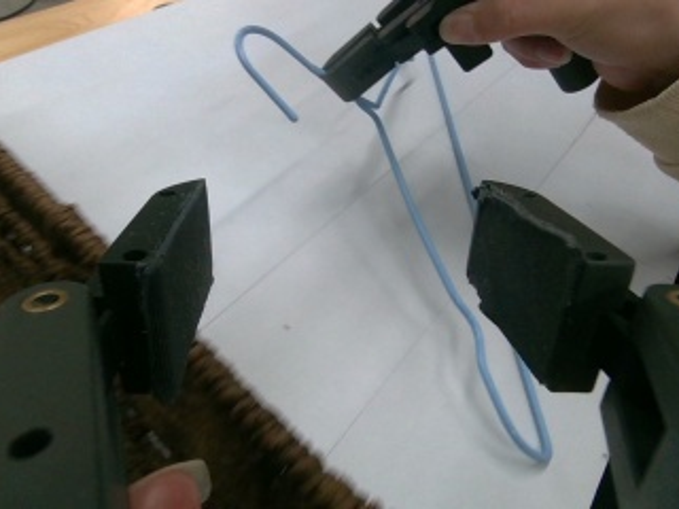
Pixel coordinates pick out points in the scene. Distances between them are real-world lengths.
* **straight-line distance pixel [349, 486] to pixel [544, 168]:** 34.4 cm
* **straight-line distance pixel [81, 200] to pixel [122, 166]:** 3.8 cm
* **straight-line distance pixel [571, 117] to pixel [399, 238]:** 24.0 cm
* **d_depth(pixel [81, 200], pixel [459, 28]):** 6.4 cm
